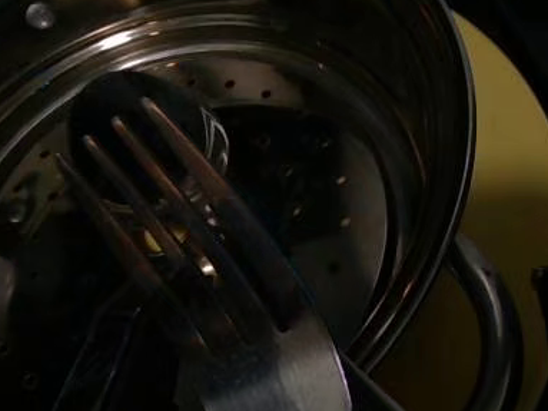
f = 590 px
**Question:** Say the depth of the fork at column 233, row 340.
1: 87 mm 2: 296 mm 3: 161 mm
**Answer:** 1: 87 mm

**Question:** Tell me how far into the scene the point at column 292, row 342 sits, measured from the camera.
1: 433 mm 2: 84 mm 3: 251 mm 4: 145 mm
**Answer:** 2: 84 mm

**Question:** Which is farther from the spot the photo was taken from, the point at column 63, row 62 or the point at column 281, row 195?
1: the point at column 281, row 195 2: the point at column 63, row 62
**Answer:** 2: the point at column 63, row 62

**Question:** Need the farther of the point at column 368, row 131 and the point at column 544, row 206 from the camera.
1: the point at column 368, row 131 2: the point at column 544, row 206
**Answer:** 1: the point at column 368, row 131

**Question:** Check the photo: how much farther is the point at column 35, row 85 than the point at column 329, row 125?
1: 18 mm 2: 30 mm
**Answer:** 2: 30 mm

